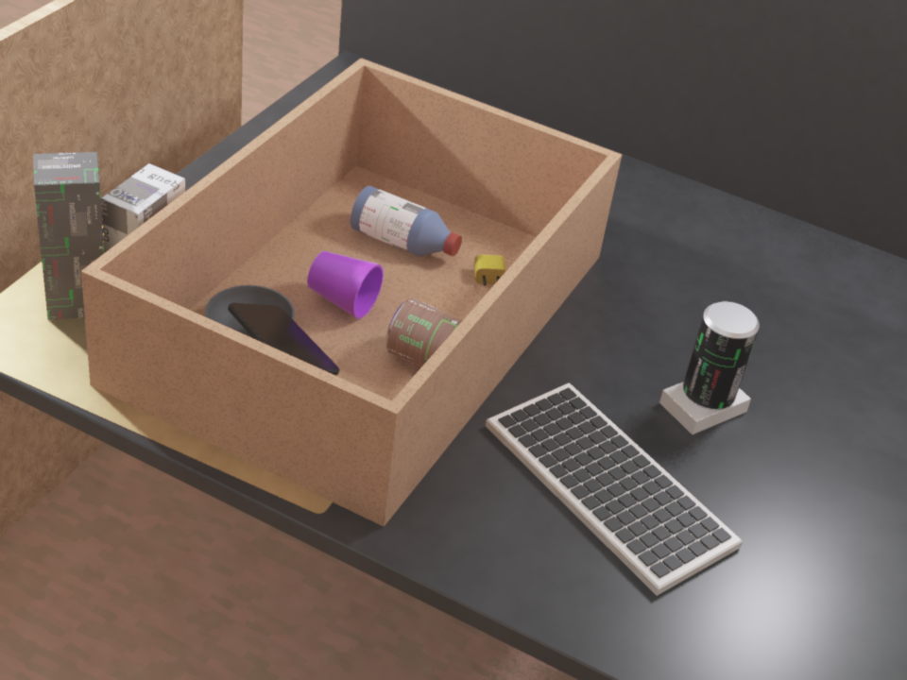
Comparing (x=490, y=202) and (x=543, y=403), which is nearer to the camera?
(x=543, y=403)

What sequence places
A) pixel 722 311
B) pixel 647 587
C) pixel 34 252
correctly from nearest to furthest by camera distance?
pixel 647 587 → pixel 722 311 → pixel 34 252

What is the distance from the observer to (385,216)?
1.878m

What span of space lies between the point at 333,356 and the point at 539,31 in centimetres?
68.6

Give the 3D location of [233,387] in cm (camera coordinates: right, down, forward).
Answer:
(-23.9, 5.2, 152.3)

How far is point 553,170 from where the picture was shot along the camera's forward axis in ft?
6.217

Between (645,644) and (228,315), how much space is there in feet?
2.187

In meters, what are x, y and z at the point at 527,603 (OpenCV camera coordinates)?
(0.078, 0.277, 1.472)

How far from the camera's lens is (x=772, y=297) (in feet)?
6.329

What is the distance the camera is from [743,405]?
1.726 meters

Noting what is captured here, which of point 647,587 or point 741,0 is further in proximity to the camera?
point 741,0

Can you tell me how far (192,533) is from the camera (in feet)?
7.929

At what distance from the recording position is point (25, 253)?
211.9cm

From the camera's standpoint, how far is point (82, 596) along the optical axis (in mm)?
2289

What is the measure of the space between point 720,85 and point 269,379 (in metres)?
0.894

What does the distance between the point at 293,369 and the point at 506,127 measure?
588mm

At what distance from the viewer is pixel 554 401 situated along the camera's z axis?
5.551 ft
